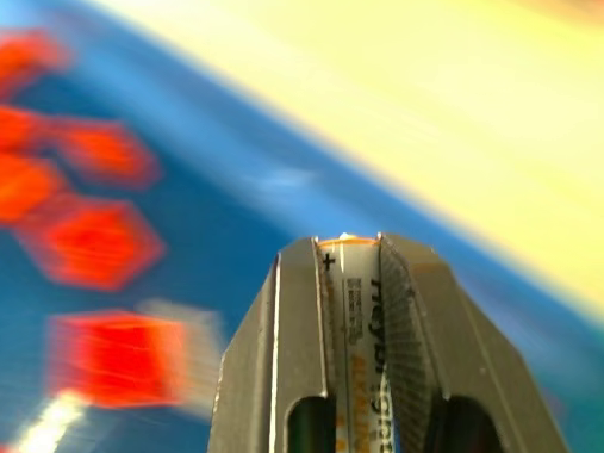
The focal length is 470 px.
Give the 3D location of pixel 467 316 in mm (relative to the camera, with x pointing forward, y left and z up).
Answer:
(69, -24, -13)

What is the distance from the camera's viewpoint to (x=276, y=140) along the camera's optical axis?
8.46 inches

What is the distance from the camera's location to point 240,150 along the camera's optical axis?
0.695 ft

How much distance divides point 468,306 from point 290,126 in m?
0.162

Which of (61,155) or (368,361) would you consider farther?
(61,155)

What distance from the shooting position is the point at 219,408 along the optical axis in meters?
0.063

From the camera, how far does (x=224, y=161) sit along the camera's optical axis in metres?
0.209

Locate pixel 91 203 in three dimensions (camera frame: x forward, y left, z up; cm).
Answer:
(19.8, 9.1, 1.0)

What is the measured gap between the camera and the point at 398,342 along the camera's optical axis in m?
0.076

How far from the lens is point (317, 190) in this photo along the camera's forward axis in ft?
0.670

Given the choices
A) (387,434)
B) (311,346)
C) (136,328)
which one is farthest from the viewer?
(136,328)

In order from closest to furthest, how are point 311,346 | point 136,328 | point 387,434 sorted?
point 311,346 < point 387,434 < point 136,328

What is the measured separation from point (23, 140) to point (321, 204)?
14.1cm

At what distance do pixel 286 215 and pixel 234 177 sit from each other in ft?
0.097

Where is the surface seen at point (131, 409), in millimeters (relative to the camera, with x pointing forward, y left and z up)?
(163, 60, -64)

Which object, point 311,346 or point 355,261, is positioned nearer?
point 311,346

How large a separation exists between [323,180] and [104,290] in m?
0.101

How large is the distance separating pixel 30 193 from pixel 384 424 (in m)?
0.182

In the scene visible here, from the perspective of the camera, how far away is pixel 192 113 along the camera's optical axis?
0.220m

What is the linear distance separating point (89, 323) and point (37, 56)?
14.8 cm

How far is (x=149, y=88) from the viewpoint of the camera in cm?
22.6

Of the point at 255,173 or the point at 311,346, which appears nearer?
the point at 311,346

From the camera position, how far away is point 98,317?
0.176 meters
